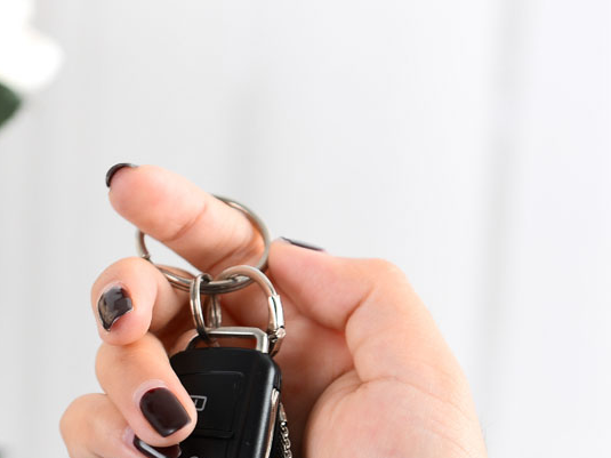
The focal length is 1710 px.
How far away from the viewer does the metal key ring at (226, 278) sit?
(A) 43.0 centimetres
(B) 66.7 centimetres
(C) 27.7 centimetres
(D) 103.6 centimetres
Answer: (A)
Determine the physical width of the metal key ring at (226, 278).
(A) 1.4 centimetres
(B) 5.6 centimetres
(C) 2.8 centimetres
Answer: (C)
